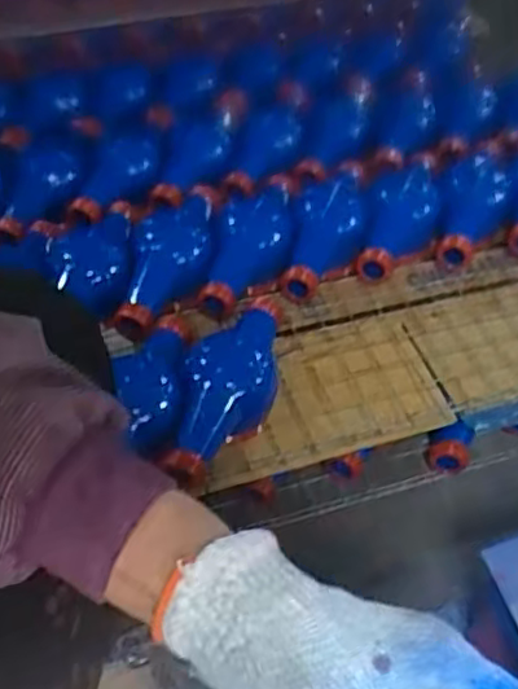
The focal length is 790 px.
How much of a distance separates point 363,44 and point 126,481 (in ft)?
3.027

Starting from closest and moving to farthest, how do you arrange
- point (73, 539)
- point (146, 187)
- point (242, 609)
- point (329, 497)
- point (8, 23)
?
point (242, 609)
point (73, 539)
point (329, 497)
point (146, 187)
point (8, 23)

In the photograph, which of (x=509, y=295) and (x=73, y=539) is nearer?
(x=73, y=539)

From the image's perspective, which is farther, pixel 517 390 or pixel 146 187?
pixel 146 187

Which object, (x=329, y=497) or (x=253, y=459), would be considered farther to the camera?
(x=329, y=497)

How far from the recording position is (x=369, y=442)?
2.546ft

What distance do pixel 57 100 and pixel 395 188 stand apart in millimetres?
445

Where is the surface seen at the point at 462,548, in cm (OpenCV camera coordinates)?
(20.6, 20.6, 78.6)

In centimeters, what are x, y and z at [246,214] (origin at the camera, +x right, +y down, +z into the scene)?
(-1.4, -13.9, 85.7)

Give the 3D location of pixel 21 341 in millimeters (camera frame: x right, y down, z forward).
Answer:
(-96, -1, 316)

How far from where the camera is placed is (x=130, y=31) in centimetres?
118.3

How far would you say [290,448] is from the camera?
0.766 meters

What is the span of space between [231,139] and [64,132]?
21.2cm

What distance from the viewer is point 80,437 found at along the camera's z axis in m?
0.295

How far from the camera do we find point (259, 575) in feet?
0.911

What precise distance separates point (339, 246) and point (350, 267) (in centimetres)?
2.8

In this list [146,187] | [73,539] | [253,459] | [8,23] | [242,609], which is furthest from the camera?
[8,23]

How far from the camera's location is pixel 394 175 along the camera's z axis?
0.926m

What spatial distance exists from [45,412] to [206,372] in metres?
0.450

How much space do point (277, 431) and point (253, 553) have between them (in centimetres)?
49.4

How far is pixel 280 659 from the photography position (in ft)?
0.824

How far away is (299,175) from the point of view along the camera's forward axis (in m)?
0.934

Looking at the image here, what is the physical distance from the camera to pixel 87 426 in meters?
0.301
